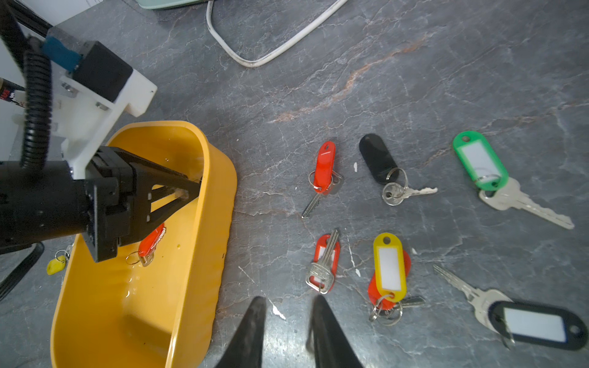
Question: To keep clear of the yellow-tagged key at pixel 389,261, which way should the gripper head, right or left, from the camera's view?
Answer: Left.

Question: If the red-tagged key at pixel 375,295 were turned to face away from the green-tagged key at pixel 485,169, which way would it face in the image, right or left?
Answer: Left.

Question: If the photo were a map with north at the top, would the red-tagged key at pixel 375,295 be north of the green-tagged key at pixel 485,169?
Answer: No.

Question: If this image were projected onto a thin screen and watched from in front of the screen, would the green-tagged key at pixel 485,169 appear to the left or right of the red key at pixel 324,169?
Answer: Right.

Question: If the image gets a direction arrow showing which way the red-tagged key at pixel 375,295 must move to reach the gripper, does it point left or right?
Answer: Left.

